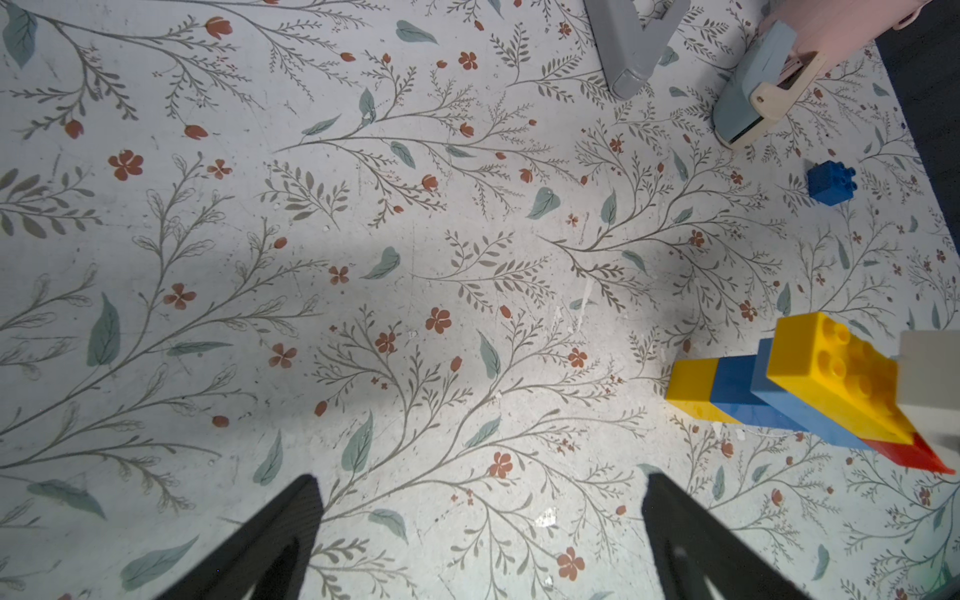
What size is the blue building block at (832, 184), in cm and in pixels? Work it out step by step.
Physical span ≈ 4.3 cm
Edge pixels: (831, 161), (833, 205)
Span in pixels = √((833 − 831)² + (205 − 161)²) = 44 px
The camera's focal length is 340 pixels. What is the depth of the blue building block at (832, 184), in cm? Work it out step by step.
Depth = focal length × physical span / span in pixels = 340 × 4.3 / 44 = 33.2 cm
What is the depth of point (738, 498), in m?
0.260
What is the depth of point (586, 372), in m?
0.246
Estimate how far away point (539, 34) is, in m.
0.301
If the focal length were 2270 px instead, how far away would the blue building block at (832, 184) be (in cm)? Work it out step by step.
Depth = focal length × physical span / span in pixels = 2270 × 4.3 / 44 = 221.8 cm
